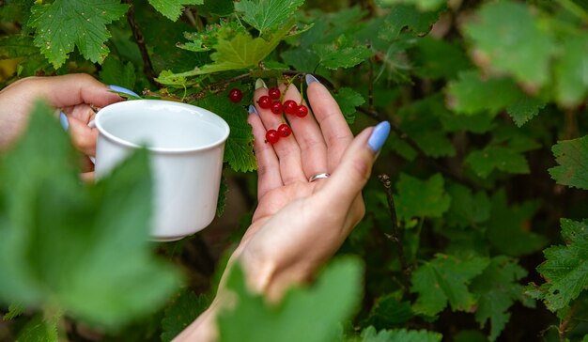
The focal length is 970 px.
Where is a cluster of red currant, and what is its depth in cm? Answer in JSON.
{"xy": [275, 109], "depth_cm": 65.6}
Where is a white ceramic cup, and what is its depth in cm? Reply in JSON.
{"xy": [169, 158], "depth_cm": 56.4}
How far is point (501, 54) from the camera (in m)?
0.447
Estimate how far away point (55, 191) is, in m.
0.399
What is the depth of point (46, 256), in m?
0.399
